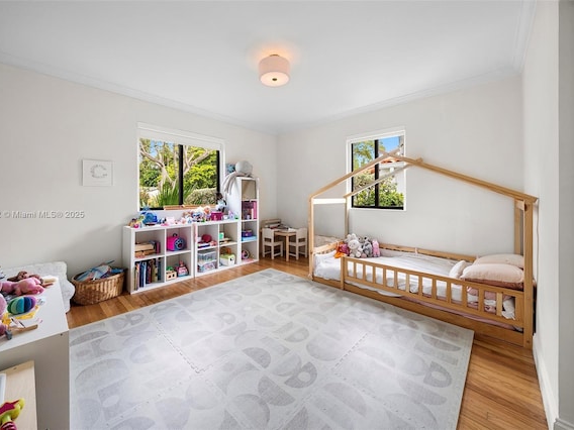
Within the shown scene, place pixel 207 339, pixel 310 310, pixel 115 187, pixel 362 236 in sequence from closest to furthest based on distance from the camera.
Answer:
pixel 207 339, pixel 310 310, pixel 115 187, pixel 362 236

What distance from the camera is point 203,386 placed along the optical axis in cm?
153

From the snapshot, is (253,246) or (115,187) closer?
(115,187)

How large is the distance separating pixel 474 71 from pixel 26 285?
14.4 ft

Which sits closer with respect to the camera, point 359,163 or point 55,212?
point 55,212

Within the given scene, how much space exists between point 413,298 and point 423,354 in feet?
2.49

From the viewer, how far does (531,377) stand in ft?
5.53

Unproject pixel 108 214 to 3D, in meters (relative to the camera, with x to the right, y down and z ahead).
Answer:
(-2.35, -0.01, 3.14)

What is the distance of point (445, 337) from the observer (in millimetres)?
2098

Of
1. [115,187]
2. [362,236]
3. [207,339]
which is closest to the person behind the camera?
[207,339]

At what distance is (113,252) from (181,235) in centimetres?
89

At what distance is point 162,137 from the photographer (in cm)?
361

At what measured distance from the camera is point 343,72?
2.81 meters

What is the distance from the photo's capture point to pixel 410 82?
308 cm

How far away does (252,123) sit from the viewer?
15.3 ft

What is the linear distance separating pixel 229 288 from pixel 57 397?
215 cm

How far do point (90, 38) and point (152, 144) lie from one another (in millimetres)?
1617

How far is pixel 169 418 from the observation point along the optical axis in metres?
1.31

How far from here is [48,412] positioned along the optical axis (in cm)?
101

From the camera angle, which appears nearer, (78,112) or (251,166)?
(78,112)

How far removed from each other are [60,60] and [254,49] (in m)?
2.03

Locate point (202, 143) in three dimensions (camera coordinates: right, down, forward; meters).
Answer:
(-1.43, -1.20, 4.10)

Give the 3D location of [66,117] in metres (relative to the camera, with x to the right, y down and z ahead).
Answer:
(-2.58, -1.13, 2.77)
